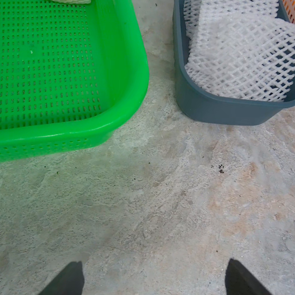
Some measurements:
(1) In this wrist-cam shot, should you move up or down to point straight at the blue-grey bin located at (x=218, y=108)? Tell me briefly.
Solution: Up, toward the blue-grey bin located at (x=218, y=108).
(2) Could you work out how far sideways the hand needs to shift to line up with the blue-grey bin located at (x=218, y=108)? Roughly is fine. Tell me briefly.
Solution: It comes to 7 cm right.
